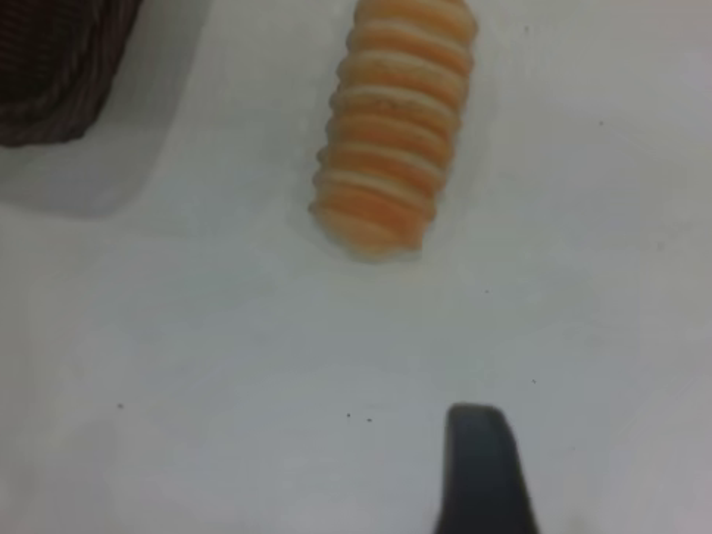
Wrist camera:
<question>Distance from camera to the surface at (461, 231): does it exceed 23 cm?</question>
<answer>Yes.</answer>
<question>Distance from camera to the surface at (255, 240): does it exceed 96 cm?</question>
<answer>No.</answer>
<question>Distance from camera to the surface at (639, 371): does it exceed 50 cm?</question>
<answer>No.</answer>
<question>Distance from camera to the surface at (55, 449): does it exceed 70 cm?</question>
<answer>No.</answer>
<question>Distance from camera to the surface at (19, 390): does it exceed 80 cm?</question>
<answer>No.</answer>
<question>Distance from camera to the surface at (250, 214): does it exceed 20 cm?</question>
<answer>Yes.</answer>
